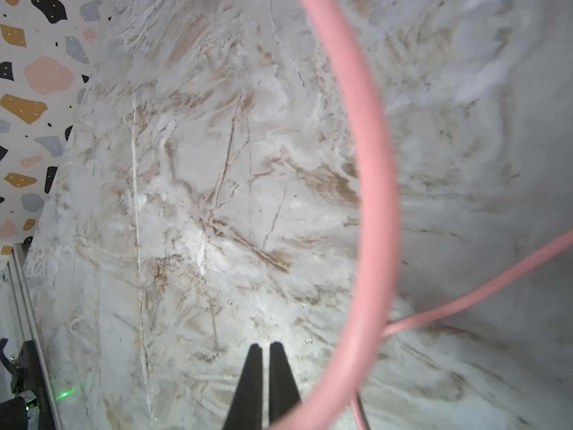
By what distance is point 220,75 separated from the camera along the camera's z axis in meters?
0.220

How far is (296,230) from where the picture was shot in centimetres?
16.7

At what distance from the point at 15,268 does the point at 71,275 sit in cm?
25.1

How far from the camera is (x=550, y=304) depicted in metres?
0.110

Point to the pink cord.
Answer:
(374, 186)

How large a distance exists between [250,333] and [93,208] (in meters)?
0.280

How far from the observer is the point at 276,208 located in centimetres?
17.6

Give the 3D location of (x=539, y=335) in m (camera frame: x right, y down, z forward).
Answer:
(0.101, 0.045, 0.111)

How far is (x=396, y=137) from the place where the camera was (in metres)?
0.145

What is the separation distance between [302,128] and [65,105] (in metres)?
0.487

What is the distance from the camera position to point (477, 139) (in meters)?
0.128

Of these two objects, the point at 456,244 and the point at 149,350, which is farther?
the point at 149,350

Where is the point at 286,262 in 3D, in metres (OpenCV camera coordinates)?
(-0.001, 0.030, 0.167)

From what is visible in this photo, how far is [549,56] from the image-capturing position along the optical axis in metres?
0.120

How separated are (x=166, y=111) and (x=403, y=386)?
0.943ft

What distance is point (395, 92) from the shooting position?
0.148 meters

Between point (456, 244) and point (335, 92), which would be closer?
point (456, 244)

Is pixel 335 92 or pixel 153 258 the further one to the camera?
pixel 153 258
